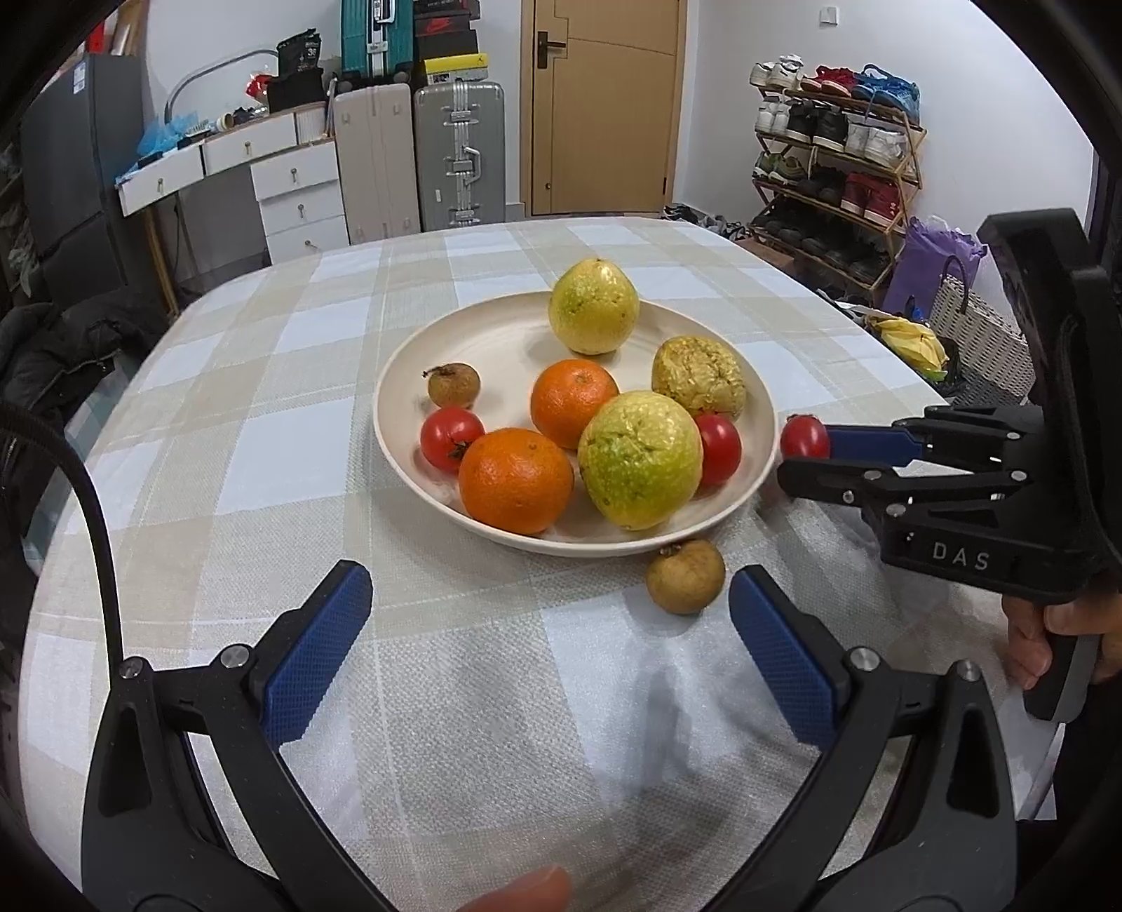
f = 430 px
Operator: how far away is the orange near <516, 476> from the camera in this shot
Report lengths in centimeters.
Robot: 18 cm
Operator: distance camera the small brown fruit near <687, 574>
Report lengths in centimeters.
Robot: 17 cm
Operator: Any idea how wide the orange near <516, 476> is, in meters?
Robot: 0.05 m
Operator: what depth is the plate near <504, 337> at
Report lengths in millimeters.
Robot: 337 mm
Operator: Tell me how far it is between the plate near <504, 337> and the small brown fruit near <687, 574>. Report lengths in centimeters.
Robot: 24 cm
